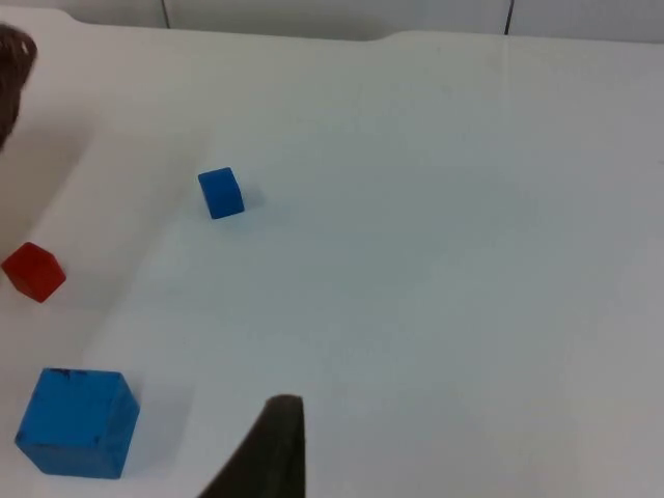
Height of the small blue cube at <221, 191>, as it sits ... 3.1 cm
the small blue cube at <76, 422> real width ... 6.6 cm
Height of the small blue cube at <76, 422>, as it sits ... 4.6 cm
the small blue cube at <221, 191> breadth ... 2.9 cm
